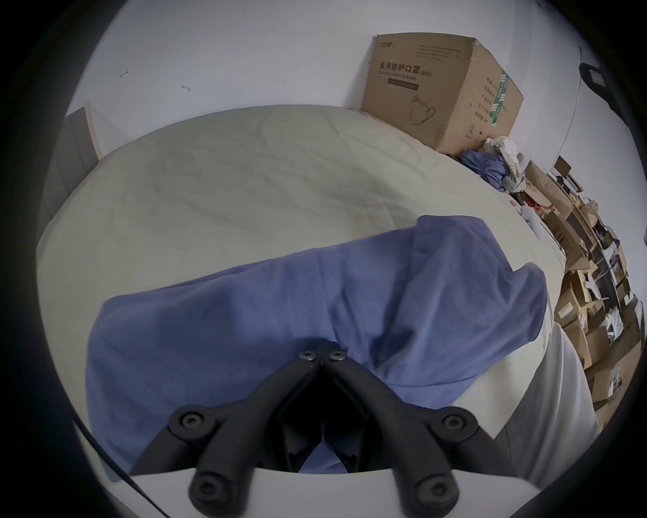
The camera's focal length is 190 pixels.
- Given the surface at <418, 355> and the surface at <334, 197>, return the one farther from the camera.
= surface at <334, 197>
- How far back from the lens is the surface at <277, 131>? [metres] Round it. Leave out the unit.
= 0.40
- Calculate the distance from the surface at <418, 355> to the surface at <212, 298>. [metres] Round it. Leave out the unit.
= 0.14
- Depth reading at the surface at <285, 121>? [metres] Round it. Leave out the unit.
= 0.47
- distance from camera to the surface at <424, 372>? [metres] Round it. Leave out the unit.
= 0.10
- How far is the surface at <266, 316> from me, looking through this camera? [metres] Round it. Leave out the unit.
= 0.11
